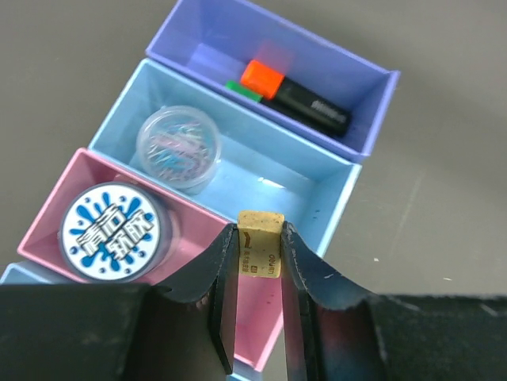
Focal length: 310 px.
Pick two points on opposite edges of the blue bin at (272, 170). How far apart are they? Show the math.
Actual span ≈ 16.7 cm
Edge pixels: (115, 102), (340, 216)
Span in pixels = √((340 − 115)² + (216 − 102)²) = 252 px
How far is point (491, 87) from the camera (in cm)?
32.1
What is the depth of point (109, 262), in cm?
18.9
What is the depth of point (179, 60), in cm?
26.5
